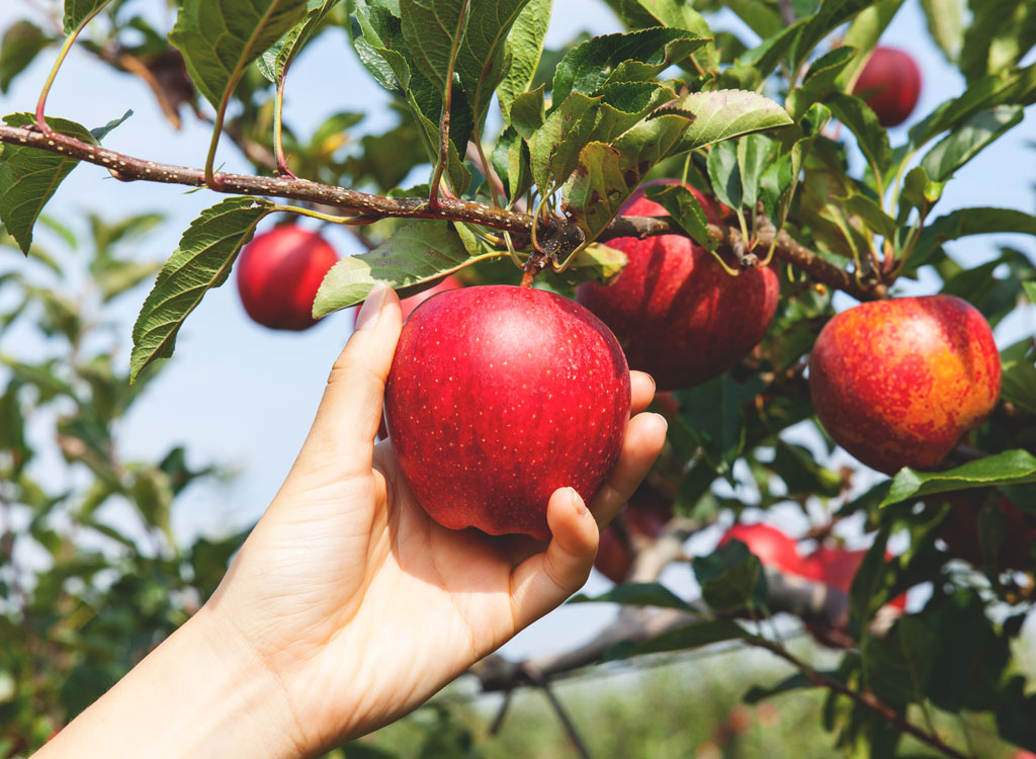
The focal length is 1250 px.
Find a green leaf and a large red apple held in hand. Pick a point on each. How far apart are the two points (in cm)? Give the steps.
Green leaf: pixel (657, 144), depth ≈ 38.3 cm
Large red apple held in hand: pixel (505, 406), depth ≈ 38.9 cm
Gap across the image ≈ 9.3 cm
Depth gap = 38.9 - 38.3 = 0.6 cm
Distance = √(gap across the image² + depth gap²) = √(9.3² + 0.6²) = 9.3 cm
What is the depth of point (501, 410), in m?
0.389
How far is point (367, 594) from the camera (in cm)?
45.6
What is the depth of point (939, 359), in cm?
45.1
